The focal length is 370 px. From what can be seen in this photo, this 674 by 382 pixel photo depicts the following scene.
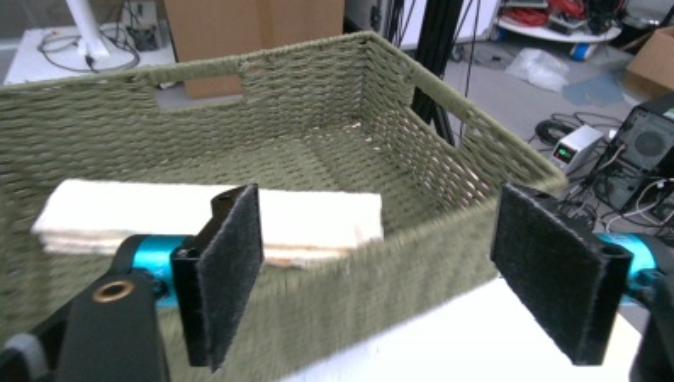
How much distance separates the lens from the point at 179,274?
0.214 feet

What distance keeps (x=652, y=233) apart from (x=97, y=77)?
1.593 meters

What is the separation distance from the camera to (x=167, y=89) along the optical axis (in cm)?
177.0

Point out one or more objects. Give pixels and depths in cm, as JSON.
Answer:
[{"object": "lit display", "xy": [564, 153], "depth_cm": 135.7}, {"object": "green woven basket", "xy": [421, 247], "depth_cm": 20.8}]

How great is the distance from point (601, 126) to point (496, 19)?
38.83 inches

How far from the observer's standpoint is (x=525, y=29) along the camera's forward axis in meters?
2.264

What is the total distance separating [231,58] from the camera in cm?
34.3

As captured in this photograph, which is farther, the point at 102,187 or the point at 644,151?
the point at 644,151

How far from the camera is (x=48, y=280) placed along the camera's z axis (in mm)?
290

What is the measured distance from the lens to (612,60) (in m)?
2.298

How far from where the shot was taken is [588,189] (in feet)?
4.498

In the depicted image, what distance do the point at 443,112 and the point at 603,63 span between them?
5.508 ft

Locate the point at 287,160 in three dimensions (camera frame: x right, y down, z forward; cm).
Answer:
(-5.5, -3.4, 41.4)

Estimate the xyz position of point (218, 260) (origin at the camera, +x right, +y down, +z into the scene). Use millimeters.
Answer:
(-24, 14, 73)

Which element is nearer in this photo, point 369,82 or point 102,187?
point 102,187

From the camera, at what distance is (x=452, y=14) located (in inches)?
43.91

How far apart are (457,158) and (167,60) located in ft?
5.750

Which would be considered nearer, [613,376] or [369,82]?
[613,376]
